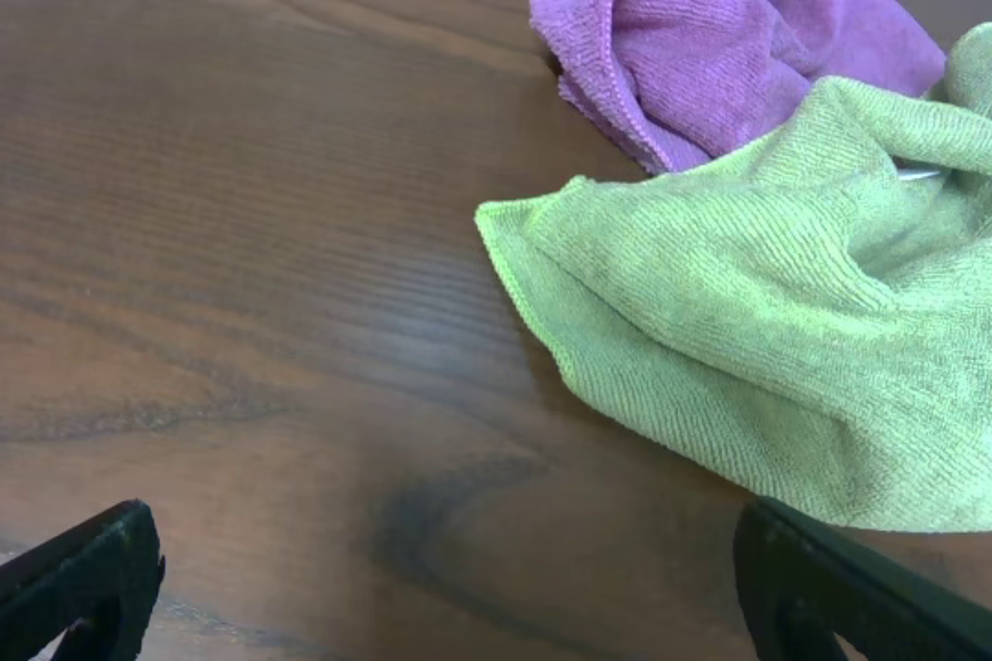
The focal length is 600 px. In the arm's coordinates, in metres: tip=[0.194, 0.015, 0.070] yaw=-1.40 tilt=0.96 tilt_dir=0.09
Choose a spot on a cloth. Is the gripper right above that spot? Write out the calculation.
Cloth: at (770, 300)
Where the gripper would land: (402, 599)
Offset right in the image: about 0.106 m
Offset up in the image: about 0.081 m
Image right, in the arm's axes = (cos(yaw), sin(yaw)) = (cos(-1.40), sin(-1.40)) = (0.170, -0.985)
Image up, in the arm's axes = (-sin(yaw), cos(yaw)) = (0.985, 0.170)
Move = offset right * image right + offset up * image up = 0.106 * (0.170, -0.985) + 0.081 * (0.985, 0.170) = (0.098, -0.091) m
New position = tip + move = (0.194, 0.015) + (0.098, -0.091) = (0.292, -0.076) m
Distance to move = sqrt(0.098^2 + (-0.091)^2) = 0.134 m
Lined up (within 0.02 m)? 0.134 >= 0.02, so no
